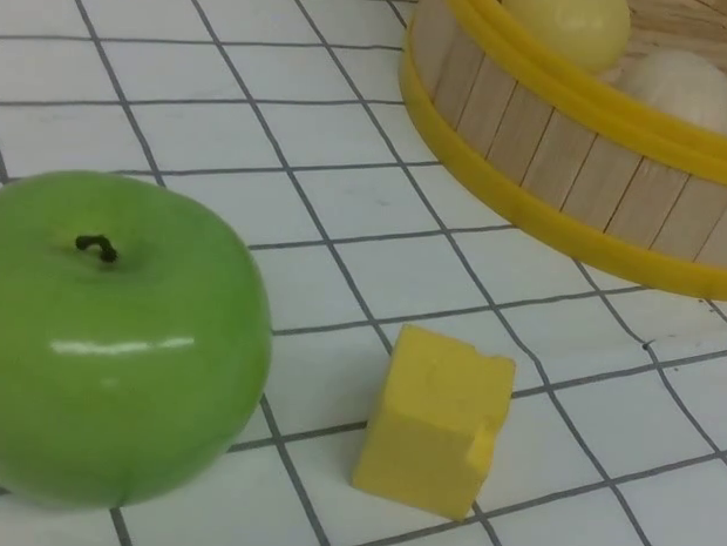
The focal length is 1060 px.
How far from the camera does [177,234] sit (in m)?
0.251

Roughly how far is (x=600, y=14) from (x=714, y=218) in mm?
101

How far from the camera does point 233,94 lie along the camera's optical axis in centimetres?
41.7

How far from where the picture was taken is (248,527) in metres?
0.276

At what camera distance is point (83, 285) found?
0.232 metres

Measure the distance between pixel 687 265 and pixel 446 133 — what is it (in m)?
0.107

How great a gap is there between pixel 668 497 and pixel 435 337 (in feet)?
0.311

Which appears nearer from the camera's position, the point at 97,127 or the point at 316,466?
the point at 316,466

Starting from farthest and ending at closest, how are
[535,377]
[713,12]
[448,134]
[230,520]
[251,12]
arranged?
[713,12] → [251,12] → [448,134] → [535,377] → [230,520]

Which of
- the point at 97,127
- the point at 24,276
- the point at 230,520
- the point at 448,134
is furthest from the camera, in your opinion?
the point at 448,134

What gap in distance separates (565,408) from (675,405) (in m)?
0.044

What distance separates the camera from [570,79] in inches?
14.55

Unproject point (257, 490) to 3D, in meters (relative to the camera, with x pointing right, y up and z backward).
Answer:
(-0.028, -0.058, -0.285)

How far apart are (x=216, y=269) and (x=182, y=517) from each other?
6.9 centimetres

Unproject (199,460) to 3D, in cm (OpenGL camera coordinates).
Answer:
(-3.9, -4.5, -25.7)

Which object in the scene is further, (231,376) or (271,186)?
(271,186)

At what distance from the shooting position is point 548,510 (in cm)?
30.5

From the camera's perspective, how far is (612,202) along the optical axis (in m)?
0.382

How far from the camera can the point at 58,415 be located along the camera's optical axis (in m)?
0.230

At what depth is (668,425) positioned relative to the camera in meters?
0.345

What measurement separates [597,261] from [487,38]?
0.092m

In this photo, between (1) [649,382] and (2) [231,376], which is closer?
(2) [231,376]

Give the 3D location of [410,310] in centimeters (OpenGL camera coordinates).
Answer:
(1.6, -1.3, -35.4)
